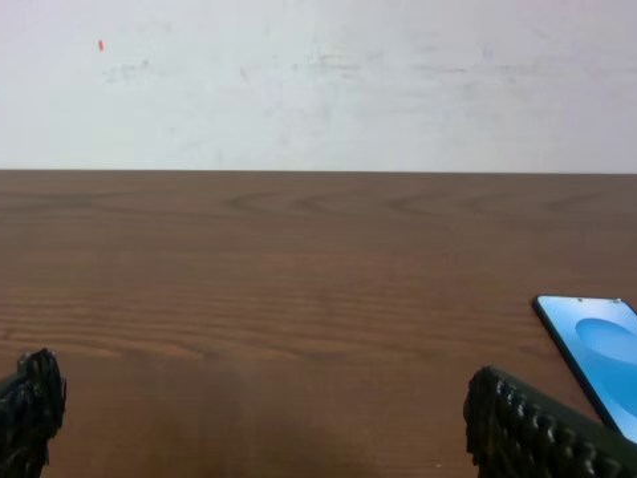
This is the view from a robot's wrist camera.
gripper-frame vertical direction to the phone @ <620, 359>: down
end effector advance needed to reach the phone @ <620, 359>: 169 mm
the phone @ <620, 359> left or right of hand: right
